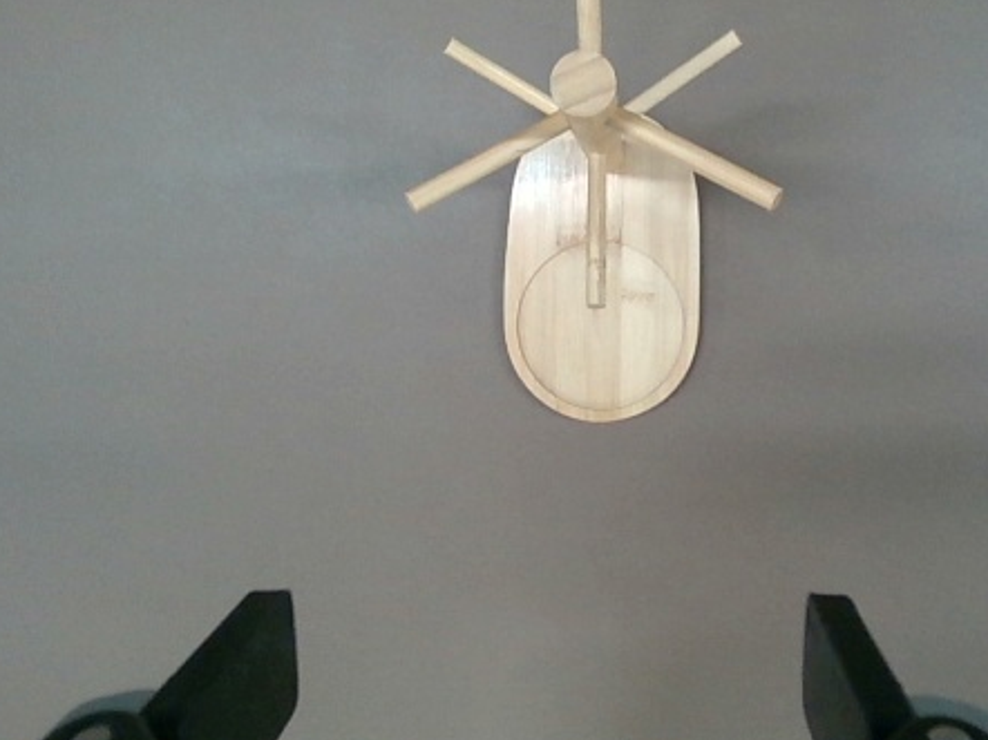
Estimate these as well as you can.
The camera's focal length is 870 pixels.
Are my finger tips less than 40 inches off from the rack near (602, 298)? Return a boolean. True
